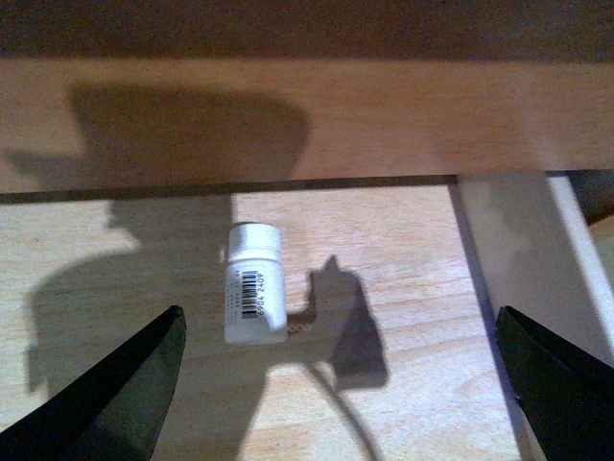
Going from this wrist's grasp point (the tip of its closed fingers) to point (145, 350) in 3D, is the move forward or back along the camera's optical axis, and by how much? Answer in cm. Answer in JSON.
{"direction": "back", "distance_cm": 2.1}

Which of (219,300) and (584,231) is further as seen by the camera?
(219,300)

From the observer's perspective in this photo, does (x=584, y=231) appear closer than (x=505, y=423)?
Yes

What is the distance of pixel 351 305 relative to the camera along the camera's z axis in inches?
8.24

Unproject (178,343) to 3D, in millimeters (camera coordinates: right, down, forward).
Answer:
(-32, 27, 96)

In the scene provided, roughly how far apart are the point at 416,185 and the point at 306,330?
11.5 centimetres

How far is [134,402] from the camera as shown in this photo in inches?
2.97

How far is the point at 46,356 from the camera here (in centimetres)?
18.0

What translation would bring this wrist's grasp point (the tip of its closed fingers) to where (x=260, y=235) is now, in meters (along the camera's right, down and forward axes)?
(-0.030, -0.022, 0.084)

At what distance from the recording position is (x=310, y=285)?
0.689 feet

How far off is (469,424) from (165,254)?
18.3 centimetres

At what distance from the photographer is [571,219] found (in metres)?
0.164

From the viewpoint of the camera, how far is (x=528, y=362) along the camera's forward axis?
88 millimetres

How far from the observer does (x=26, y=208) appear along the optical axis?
202 mm

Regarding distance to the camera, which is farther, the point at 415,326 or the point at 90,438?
the point at 415,326

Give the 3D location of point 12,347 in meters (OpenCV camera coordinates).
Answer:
(-0.139, 0.053, 0.179)

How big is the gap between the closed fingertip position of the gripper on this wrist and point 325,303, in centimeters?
10.8

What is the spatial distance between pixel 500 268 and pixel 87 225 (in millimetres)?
225

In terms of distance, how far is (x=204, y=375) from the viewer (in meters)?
0.187

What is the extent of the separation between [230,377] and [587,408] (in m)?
0.152

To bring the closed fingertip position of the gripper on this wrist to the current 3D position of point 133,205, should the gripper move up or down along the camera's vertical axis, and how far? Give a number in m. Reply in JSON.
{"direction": "up", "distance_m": 0.039}

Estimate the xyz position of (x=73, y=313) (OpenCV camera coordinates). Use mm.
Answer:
(-116, 39, 188)

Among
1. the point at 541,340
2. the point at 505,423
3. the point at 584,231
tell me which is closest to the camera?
the point at 541,340

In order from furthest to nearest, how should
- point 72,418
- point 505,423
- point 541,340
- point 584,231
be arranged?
point 505,423 → point 584,231 → point 541,340 → point 72,418

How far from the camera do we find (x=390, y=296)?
21.4 cm

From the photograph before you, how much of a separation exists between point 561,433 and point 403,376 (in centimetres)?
12.5

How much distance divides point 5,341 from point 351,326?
6.64 inches
